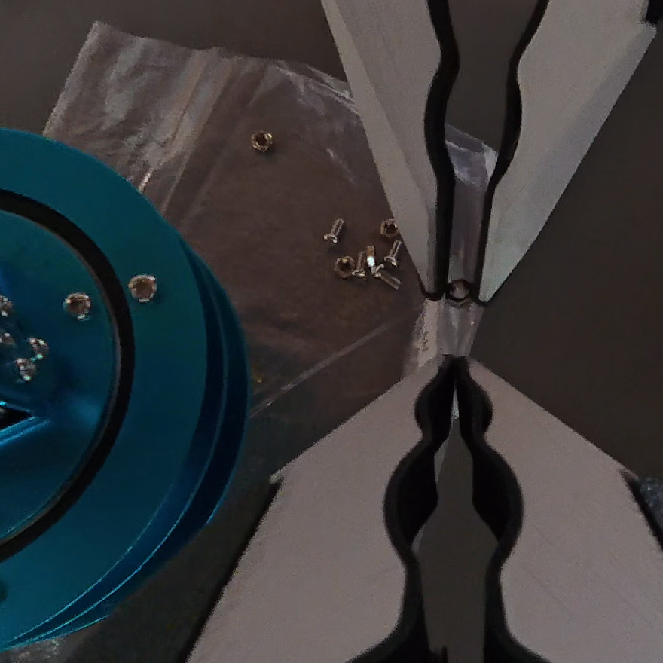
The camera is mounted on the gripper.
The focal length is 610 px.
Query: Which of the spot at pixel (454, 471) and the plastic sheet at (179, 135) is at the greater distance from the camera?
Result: plastic sheet at (179, 135)
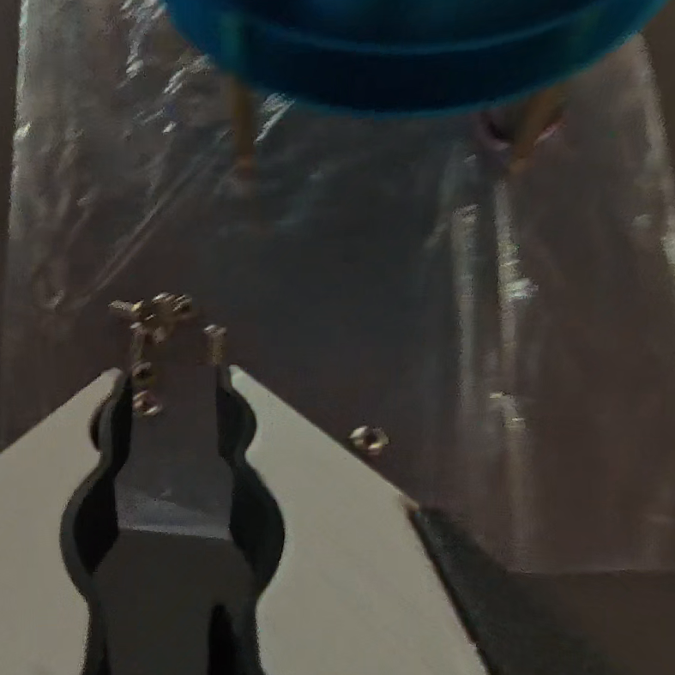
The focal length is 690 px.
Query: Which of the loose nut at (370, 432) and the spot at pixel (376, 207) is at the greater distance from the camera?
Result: spot at pixel (376, 207)
